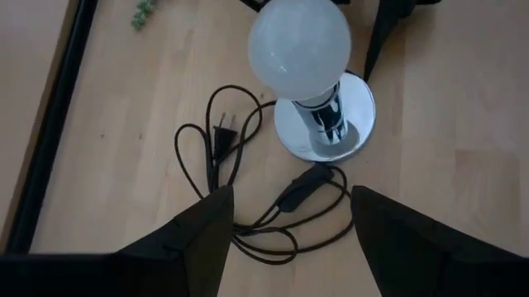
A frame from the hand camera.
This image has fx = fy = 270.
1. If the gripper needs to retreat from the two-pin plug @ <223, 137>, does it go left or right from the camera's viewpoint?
right
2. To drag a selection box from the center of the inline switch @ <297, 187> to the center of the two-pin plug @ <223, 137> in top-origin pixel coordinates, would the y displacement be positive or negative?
negative
